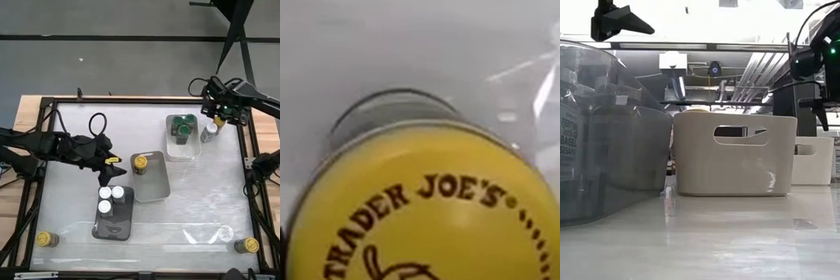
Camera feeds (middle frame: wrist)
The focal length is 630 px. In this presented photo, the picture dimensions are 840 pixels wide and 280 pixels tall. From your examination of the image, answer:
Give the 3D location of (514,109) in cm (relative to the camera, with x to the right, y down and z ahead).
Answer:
(3.1, -1.0, 21.2)

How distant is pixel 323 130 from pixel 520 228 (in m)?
0.115

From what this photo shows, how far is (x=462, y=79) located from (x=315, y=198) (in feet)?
0.375

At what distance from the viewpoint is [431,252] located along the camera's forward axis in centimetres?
10.3

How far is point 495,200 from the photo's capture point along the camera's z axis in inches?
4.09

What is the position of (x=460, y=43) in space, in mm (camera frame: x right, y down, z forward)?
(13, -32, 208)

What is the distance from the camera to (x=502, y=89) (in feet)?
0.692

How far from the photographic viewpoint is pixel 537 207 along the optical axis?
10.6 centimetres

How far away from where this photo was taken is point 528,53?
21.0 cm

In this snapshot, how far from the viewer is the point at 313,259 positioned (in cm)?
10.3

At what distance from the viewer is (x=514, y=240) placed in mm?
105

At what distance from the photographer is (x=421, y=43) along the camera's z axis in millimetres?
207

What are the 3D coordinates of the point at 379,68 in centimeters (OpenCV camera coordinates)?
(-1.4, -2.3, 20.7)

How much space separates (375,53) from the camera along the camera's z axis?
0.206 metres
